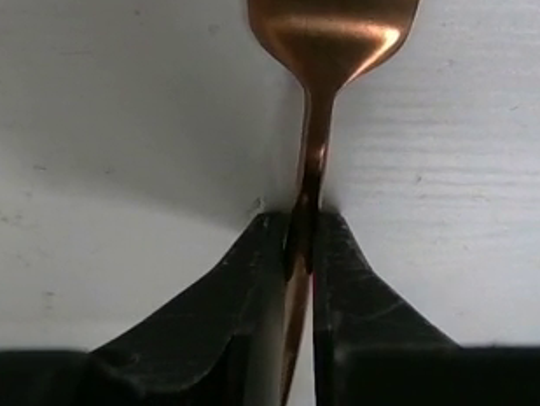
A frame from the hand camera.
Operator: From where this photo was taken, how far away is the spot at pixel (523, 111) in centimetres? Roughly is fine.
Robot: 12
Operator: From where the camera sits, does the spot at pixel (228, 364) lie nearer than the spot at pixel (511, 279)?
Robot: Yes.
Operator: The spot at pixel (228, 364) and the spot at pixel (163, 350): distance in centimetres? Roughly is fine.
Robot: 1
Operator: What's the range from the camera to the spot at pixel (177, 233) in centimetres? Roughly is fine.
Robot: 15
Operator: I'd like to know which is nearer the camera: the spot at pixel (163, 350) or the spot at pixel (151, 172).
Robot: spot at pixel (163, 350)
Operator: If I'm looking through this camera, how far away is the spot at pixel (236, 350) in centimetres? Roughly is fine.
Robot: 8
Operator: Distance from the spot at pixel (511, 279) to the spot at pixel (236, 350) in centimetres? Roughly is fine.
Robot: 10
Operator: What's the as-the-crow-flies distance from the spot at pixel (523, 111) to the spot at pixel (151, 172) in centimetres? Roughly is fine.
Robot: 7
